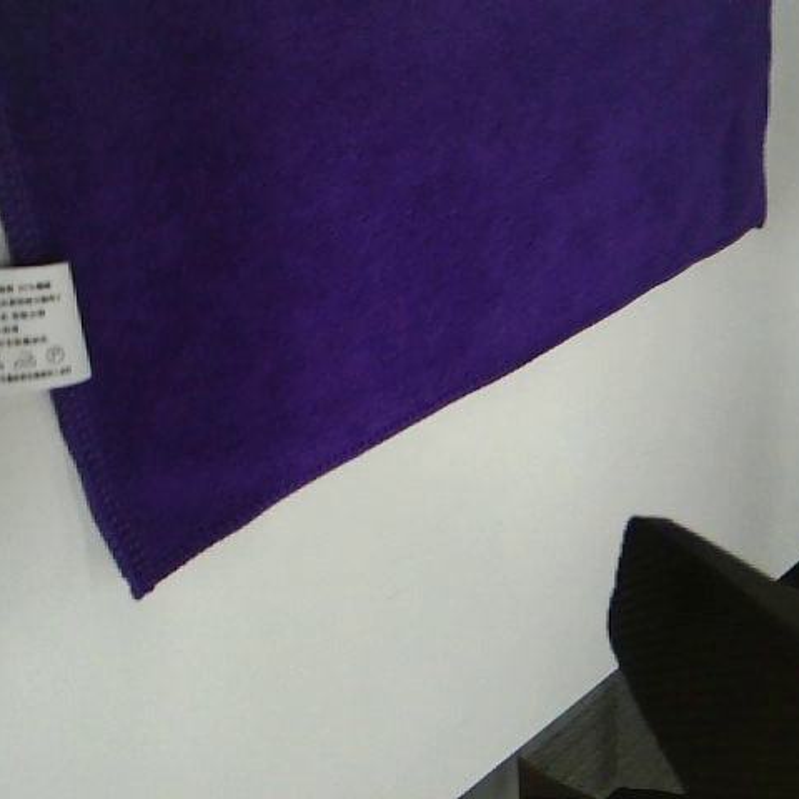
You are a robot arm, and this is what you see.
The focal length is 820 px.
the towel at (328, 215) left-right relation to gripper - right
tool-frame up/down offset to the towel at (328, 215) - up: 3.2 cm
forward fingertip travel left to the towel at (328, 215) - 11.5 cm
